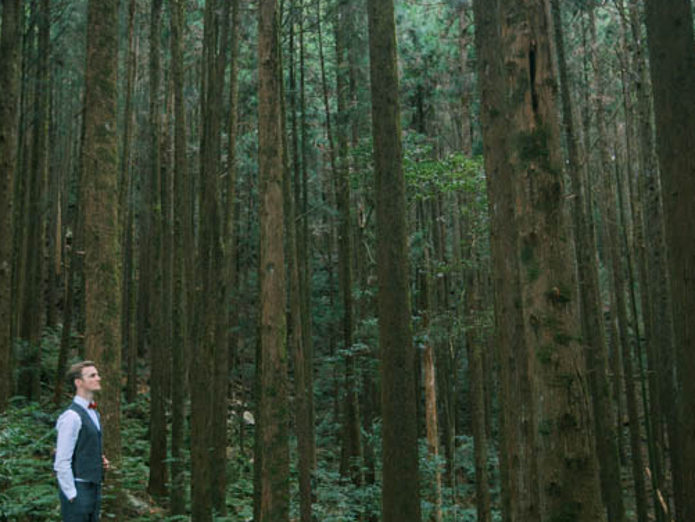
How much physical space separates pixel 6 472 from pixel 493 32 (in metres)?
6.76

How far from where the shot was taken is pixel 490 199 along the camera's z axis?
260 inches

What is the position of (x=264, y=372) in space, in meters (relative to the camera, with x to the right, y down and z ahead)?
(-0.83, 1.12, 6.08)

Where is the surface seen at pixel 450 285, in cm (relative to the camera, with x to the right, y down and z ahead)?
(312, 76, 1874)

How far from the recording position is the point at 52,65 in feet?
61.2

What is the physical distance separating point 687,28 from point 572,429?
3.62m

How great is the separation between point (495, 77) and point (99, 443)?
544 centimetres

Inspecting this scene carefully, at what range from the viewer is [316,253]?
2973cm

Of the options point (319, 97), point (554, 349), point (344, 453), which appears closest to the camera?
point (554, 349)

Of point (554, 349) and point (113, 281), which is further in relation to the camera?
point (113, 281)

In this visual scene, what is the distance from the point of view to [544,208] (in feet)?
11.2

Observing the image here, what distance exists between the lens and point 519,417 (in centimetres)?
442

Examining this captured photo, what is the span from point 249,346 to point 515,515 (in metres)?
25.1

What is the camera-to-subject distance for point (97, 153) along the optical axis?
554 cm

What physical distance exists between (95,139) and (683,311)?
511 centimetres

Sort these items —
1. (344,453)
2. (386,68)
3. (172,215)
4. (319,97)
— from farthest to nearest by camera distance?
(319,97)
(344,453)
(172,215)
(386,68)

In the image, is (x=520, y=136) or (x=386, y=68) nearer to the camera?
(x=520, y=136)

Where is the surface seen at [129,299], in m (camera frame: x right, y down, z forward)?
(-5.88, 1.05, 16.51)

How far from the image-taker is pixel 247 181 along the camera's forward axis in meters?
26.4

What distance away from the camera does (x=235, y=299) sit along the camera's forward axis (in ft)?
69.2

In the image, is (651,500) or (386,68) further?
(651,500)

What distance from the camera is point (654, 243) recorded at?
11361 mm

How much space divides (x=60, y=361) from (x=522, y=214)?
518 inches
